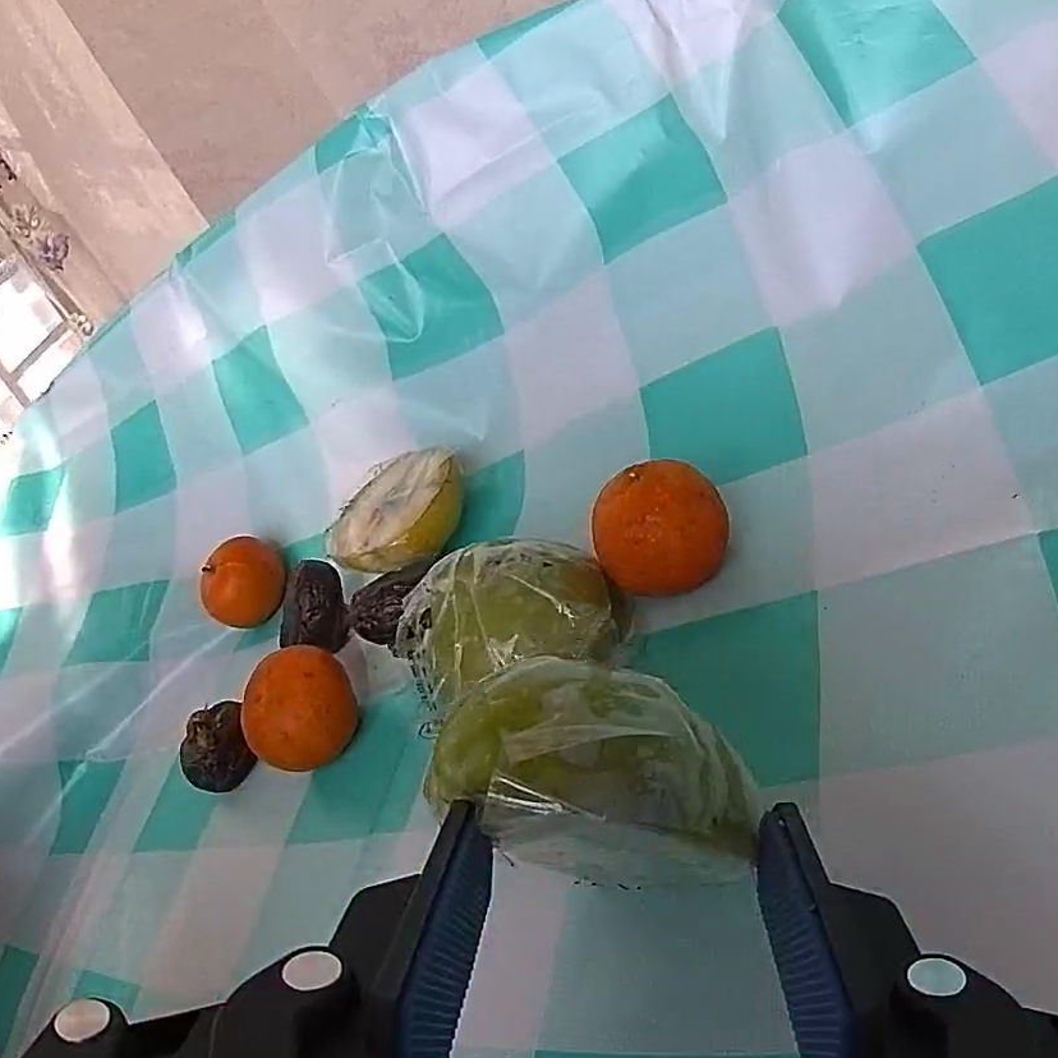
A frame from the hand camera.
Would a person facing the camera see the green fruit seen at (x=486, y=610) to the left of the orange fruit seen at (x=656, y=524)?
No

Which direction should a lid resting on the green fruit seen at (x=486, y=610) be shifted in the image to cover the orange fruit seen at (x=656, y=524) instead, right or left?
Right

